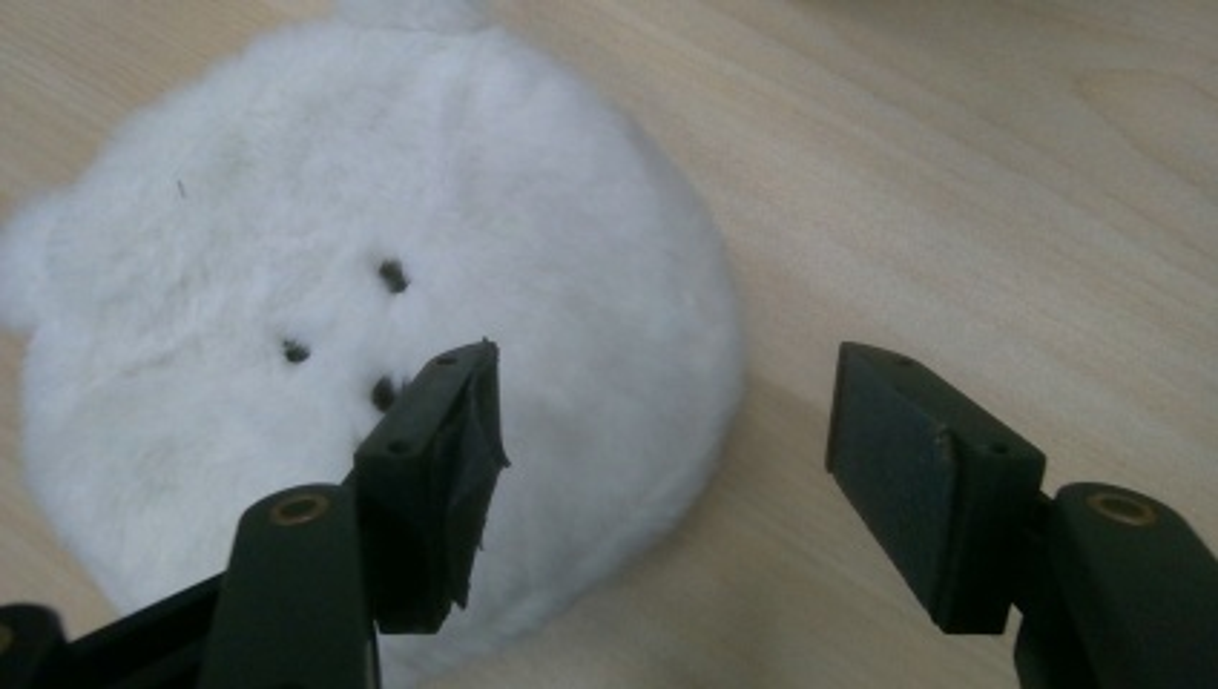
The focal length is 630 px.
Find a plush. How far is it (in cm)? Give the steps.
Position in the image: (386, 199)
Edges: (69, 547), (659, 154)
Size in the image = √((659 − 69)² + (547 − 154)²) = 709 px
Actual size ≈ 16.5 cm
Distance = focal length × actual size / size in the image = 630 × 16.5 / 709 = 14.7 cm
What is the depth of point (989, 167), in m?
0.129
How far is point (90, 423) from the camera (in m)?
0.153
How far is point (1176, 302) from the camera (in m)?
0.122
